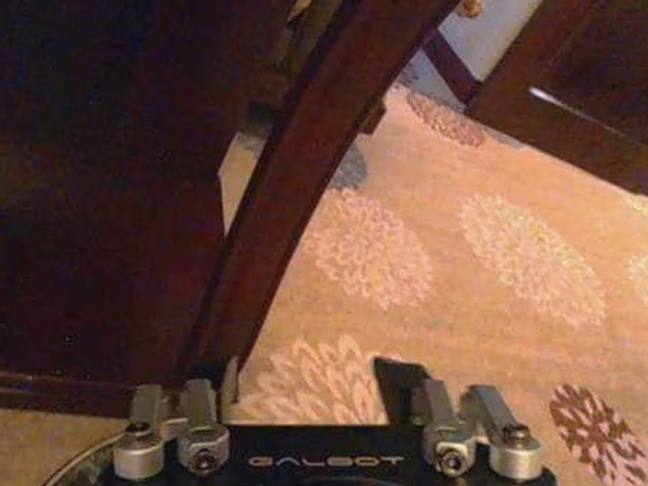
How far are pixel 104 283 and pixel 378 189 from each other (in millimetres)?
883

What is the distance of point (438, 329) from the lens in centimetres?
129.7

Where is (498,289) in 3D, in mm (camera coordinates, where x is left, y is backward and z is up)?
(-455, -1518, -121)

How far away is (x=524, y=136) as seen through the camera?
2323 mm

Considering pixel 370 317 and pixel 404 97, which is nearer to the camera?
pixel 370 317

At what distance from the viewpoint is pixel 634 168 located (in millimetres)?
2441

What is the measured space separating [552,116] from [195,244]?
5.522 feet

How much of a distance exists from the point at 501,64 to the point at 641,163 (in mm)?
808

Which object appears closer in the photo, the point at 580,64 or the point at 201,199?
the point at 201,199

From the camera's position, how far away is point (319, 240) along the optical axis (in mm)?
1348

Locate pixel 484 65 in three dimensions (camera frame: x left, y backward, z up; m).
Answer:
(-0.616, -2.234, 0.690)

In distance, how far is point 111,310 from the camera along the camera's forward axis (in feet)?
3.10

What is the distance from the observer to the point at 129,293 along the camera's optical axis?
3.211 feet

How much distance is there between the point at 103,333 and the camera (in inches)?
35.87

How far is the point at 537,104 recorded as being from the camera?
222.5 cm

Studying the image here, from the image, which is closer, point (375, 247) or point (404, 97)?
point (375, 247)

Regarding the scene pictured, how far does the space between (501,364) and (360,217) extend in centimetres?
49.2
